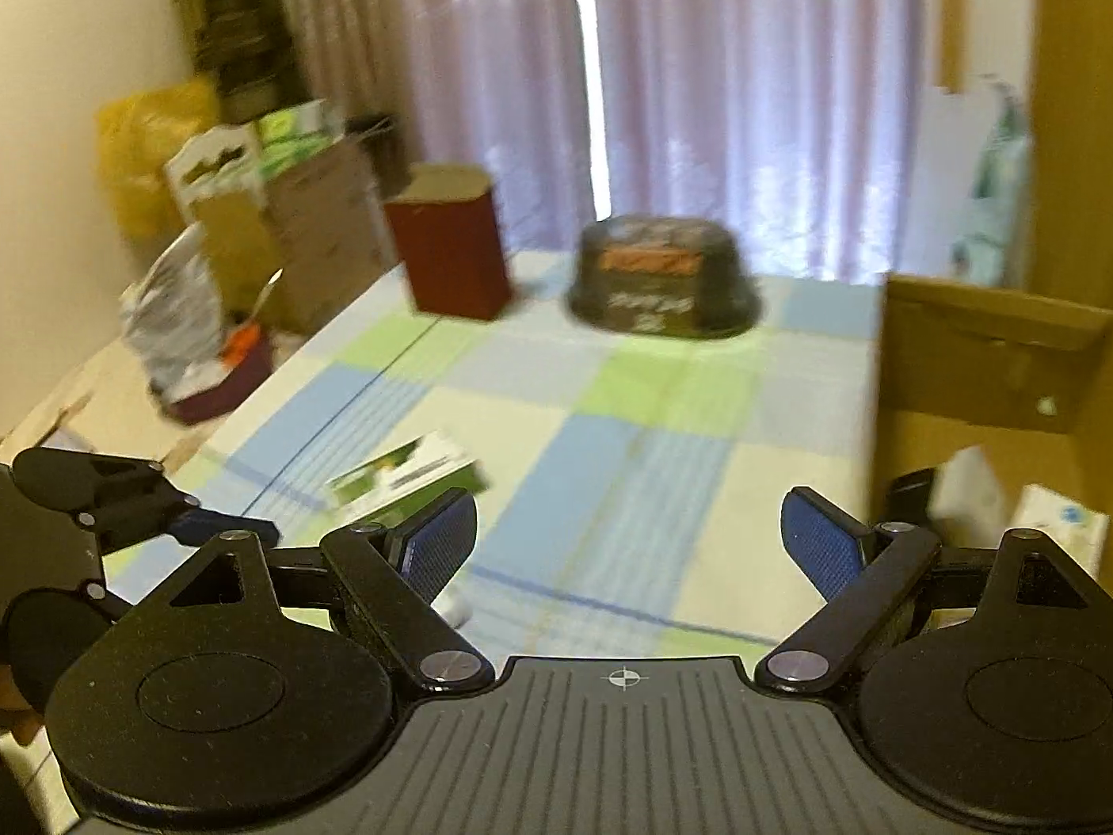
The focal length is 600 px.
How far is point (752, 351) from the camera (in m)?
0.558
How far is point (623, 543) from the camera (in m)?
0.388
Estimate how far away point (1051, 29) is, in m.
0.413
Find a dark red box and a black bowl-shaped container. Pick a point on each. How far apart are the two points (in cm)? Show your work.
Dark red box: pixel (451, 253), depth ≈ 59.1 cm
Black bowl-shaped container: pixel (665, 285), depth ≈ 56.4 cm
Gap in the image plane ≈ 22.2 cm
Depth gap = 59.1 − 56.4 = 2.7 cm
Straight-line distance = √(gap in the image plane² + depth gap²) = √(22.2² + 2.7²) = 22.4 cm
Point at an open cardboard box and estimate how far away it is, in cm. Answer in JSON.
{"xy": [1100, 437], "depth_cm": 34.7}
